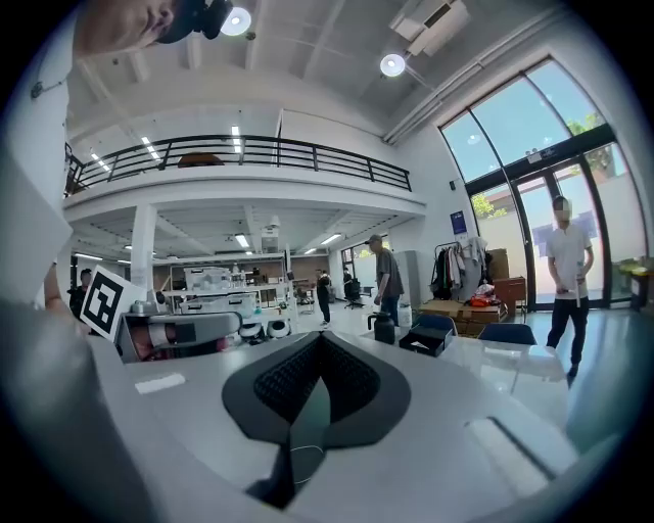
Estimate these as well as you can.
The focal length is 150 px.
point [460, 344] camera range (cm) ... 66
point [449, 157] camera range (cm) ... 249
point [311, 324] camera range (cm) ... 407
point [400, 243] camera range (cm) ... 409
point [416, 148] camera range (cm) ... 317
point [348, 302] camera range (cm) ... 615
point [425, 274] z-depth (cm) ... 337
